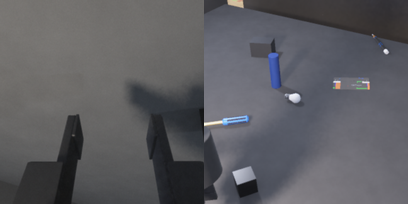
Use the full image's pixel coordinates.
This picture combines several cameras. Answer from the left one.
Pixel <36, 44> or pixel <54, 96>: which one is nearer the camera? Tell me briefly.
Measured from the camera, the closer of pixel <36, 44> and pixel <54, 96> is pixel <36, 44>.
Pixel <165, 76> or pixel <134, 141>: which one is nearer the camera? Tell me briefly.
Measured from the camera, the closer of pixel <165, 76> and pixel <134, 141> is pixel <165, 76>.
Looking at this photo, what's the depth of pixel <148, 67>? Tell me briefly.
From where the picture was taken, pixel <148, 67> is about 5.0 in away.
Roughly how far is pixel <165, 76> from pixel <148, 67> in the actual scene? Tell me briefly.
As the crow flies, pixel <165, 76> to pixel <148, 67> is 0.5 in.
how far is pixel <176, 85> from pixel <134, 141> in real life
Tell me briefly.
Between pixel <134, 141> and pixel <176, 85>, the distance is 3.7 in.
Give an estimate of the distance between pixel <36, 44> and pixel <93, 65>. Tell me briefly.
The actual distance between pixel <36, 44> and pixel <93, 65> is close to 1.6 in.
